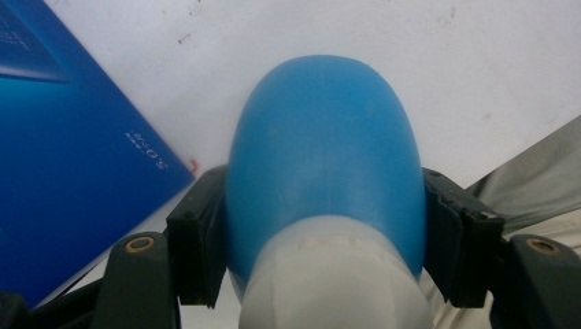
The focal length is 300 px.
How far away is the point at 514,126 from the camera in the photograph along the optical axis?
22.4 cm

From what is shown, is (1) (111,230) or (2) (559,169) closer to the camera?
(1) (111,230)

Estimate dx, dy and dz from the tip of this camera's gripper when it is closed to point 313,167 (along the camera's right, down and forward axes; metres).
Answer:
(-0.004, -0.007, -0.039)

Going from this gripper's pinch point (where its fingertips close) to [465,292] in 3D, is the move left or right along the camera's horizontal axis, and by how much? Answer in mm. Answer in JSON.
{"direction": "right", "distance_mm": 35}

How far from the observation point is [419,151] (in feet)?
0.759

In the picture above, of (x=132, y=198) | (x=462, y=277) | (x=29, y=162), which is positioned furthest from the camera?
(x=132, y=198)

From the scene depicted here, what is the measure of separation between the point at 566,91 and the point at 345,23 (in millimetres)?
169

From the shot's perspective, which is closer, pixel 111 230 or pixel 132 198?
pixel 111 230

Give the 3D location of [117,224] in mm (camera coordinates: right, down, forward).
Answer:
(-88, 30, 149)

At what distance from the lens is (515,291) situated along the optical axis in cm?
6.2

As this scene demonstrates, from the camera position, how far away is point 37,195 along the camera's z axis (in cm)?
12.0

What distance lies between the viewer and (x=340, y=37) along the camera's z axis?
0.213 m

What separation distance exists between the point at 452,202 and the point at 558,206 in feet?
1.299

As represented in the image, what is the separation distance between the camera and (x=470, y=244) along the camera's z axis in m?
0.072

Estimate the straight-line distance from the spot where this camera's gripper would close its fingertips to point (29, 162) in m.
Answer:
0.121

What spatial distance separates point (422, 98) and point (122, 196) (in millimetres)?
210

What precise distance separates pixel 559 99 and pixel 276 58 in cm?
21.1

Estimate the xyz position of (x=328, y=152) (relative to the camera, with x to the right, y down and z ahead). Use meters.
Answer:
(0.009, -0.003, 0.075)

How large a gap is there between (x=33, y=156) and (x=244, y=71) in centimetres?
13.7

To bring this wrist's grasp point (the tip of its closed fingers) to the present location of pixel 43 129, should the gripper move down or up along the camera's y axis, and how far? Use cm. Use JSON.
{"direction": "up", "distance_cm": 2.4}

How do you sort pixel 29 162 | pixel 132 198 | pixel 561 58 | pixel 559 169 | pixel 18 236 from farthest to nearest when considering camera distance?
1. pixel 559 169
2. pixel 561 58
3. pixel 132 198
4. pixel 29 162
5. pixel 18 236

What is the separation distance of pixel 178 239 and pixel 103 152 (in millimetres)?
127

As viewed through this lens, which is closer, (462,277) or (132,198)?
(462,277)

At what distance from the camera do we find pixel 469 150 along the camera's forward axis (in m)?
0.229

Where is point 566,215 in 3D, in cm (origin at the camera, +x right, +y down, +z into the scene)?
(32.7, 6.1, 35.0)

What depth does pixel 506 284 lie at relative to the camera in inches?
2.60

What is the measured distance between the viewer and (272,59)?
21.8 cm
